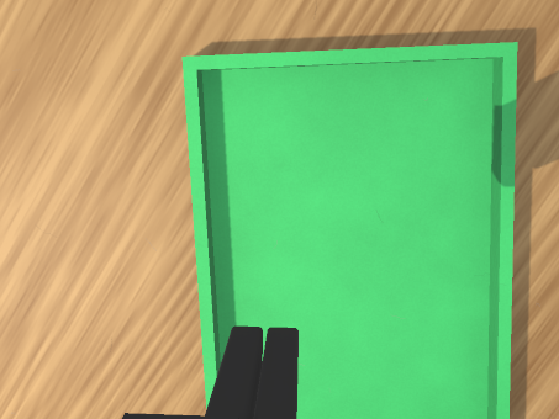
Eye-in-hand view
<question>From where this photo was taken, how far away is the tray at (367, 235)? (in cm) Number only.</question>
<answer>24.8</answer>
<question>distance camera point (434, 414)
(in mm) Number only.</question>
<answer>262</answer>
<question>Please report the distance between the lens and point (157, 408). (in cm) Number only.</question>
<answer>26.9</answer>
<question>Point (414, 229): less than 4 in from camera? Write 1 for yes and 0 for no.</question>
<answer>0</answer>
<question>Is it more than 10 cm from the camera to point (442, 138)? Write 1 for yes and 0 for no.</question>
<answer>1</answer>
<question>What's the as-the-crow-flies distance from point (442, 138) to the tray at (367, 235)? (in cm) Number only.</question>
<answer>4.7</answer>
